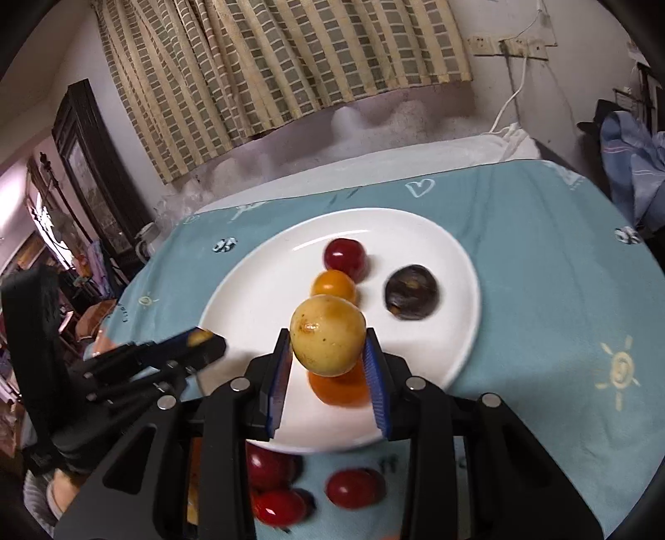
How much distance separates the camera from the spot at pixel <249, 426>?
[A] 243mm
[B] 60mm
[C] 121mm
[D] 486mm
B

Of the spot at pixel <131, 144> and the spot at pixel <508, 335>, is the latter farther from the camera?
[A] No
[B] Yes
A

i need the depth for the spot at pixel <431, 378>
[A] 75mm
[B] 453mm
[C] 136mm
[D] 248mm
C

Check: the spot at pixel <391, 384> nearer than 160mm to camera?
[A] No
[B] Yes
B

is the spot at pixel <344, 61> more distant from the lens than the spot at pixel <316, 280>
[A] No
[B] Yes
B

Compute the norm of the vector from the spot at pixel <391, 384> to the spot at pixel <431, 378>.
[A] 166mm
[B] 78mm
B

If you stretched a string from the spot at pixel <249, 426> straight to the spot at pixel <131, 144>, how long would it be?
[A] 1692mm
[B] 3403mm
A

Estimate how far the spot at pixel <316, 280> lies from the spot at pixel <508, 335> in the physical scene.
[A] 291mm
[B] 159mm
[C] 534mm
[D] 979mm
B

